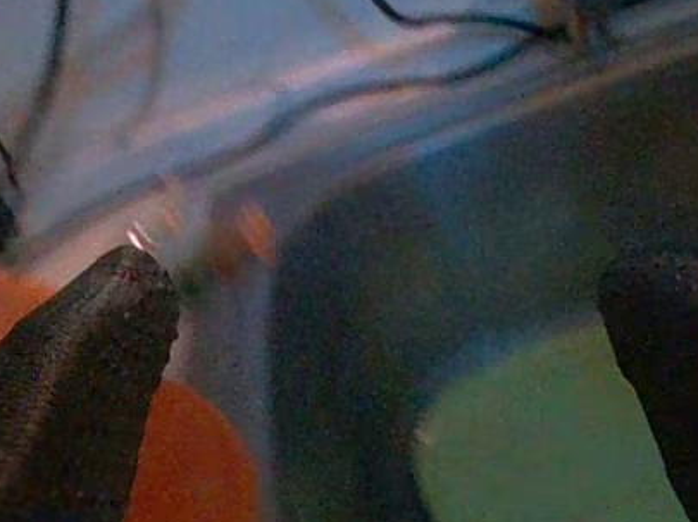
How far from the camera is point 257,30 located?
0.451 meters

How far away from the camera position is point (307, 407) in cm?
29.1

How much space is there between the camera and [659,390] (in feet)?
0.300

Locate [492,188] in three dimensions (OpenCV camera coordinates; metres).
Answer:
(0.084, -0.043, 0.411)

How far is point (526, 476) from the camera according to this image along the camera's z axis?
0.363 meters

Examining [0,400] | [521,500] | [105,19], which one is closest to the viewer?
[0,400]

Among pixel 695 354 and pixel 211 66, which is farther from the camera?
pixel 211 66

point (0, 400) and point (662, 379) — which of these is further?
point (662, 379)

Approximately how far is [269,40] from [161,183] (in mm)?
120

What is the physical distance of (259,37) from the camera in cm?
45.4

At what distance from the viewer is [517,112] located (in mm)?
402

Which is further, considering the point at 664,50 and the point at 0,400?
the point at 664,50

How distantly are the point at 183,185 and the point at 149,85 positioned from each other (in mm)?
71

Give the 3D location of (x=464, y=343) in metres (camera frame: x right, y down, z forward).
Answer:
(0.070, 0.050, 0.432)

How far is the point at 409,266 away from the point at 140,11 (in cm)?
23.2

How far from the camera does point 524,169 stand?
411 mm

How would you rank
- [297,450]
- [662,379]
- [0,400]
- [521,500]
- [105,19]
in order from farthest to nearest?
[105,19]
[521,500]
[297,450]
[662,379]
[0,400]

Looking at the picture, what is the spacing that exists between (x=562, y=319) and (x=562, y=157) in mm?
102

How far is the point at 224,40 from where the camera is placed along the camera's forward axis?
1.479 ft

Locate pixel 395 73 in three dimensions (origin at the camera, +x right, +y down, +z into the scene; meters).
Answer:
(0.031, -0.126, 0.465)

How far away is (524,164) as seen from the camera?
0.410 metres

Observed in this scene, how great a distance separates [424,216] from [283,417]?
18.3 centimetres

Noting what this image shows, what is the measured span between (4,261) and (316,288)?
9.03 inches
